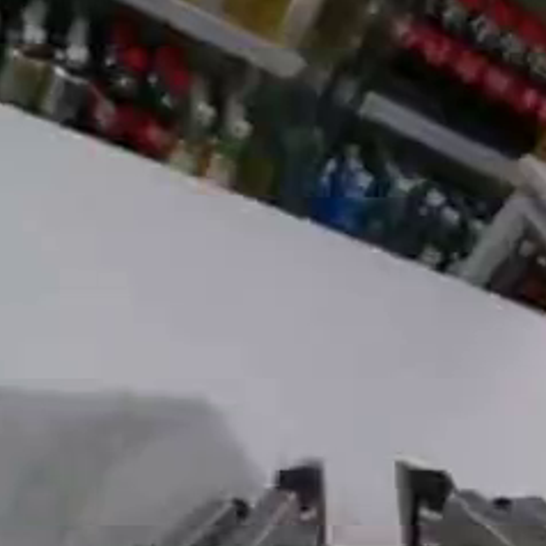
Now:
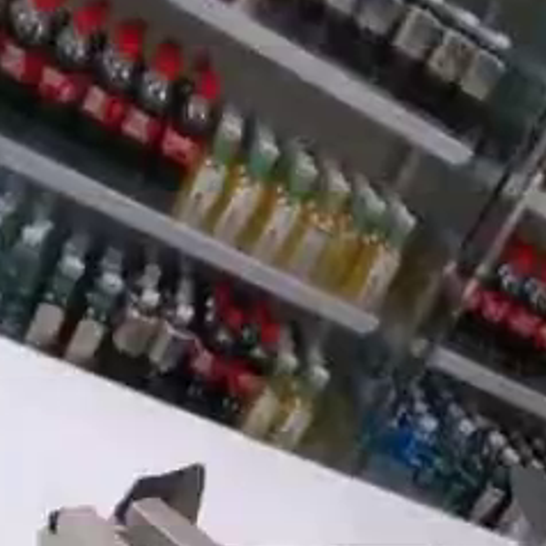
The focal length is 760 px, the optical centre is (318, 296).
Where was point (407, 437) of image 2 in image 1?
[338, 194]
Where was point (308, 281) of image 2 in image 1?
[219, 12]
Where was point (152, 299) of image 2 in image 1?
[37, 37]
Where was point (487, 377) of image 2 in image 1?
[426, 128]
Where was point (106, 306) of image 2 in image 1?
out of view
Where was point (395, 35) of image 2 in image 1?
out of view
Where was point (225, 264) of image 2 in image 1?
out of view
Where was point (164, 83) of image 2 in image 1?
out of view
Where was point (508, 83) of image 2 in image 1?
out of view
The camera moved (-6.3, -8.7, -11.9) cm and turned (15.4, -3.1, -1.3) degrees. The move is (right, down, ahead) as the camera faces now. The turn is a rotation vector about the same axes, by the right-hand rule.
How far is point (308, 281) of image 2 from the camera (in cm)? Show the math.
Same point in image 1: (219, 12)
Lens distortion: small
Without the rotation = (219, 12) rotated by (-15.4, 3.1, 1.3) degrees = (269, 228)
Shift in y = 228 - 281 = -53 px
Pixels from centre = 228 - 296 = -68 px
Depth = (focal length * move down - pixels from centre * move ahead) / shift = (760 * (-8.7) - (-68) * (-11.9)) / (-53) = (-6612 - 809.2) / (-53) = -7421.2 / (-53) = 140.0 cm
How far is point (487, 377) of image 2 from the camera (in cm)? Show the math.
Same point in image 1: (426, 128)
Lens distortion: small
Without the rotation = (426, 128) rotated by (-15.4, 3.1, 1.3) degrees = (467, 337)
Shift in y = 337 - 377 = -40 px
Pixels from centre = 337 - 296 = 41 px
Depth = (focal length * move down - pixels from centre * move ahead) / shift = (760 * (-8.7) - 41 * (-11.9)) / (-40) = (-6612 - (-487.9)) / (-40) = -6124.1 / (-40) = 153.1 cm
